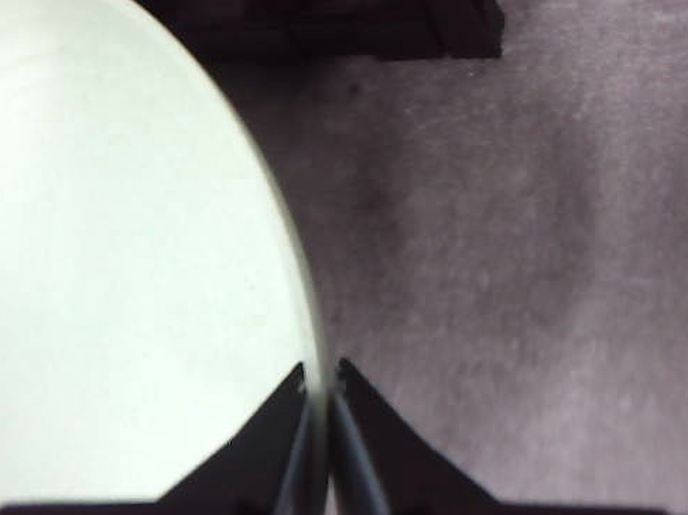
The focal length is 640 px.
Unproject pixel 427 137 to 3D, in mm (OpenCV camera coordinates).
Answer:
(29, -42, 221)

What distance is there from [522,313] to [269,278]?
0.096 metres

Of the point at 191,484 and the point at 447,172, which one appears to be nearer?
the point at 191,484

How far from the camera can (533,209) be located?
0.670 ft

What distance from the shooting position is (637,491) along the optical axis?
0.609 feet

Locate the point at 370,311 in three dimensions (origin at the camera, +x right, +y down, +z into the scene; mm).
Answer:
(9, 19, 225)

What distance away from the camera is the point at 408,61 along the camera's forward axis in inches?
8.95

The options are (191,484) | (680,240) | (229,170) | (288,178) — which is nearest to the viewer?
(191,484)

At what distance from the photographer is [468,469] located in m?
0.207

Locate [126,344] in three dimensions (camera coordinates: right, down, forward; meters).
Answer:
(-0.060, 0.024, 0.174)

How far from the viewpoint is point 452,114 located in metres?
0.218

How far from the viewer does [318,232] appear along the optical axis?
0.776ft

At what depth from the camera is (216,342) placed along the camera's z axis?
154 millimetres

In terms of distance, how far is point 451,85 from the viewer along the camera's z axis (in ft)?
0.720

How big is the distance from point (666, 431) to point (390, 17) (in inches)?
5.85

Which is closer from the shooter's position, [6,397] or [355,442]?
[355,442]

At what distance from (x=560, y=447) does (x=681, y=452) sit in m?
0.032

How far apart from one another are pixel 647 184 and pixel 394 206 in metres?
0.079

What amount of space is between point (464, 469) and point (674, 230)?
0.097m

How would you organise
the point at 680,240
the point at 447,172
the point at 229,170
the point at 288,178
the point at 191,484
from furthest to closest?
the point at 288,178
the point at 447,172
the point at 680,240
the point at 229,170
the point at 191,484

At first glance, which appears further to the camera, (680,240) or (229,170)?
(680,240)

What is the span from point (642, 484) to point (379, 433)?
0.404 feet

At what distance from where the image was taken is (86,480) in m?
0.185
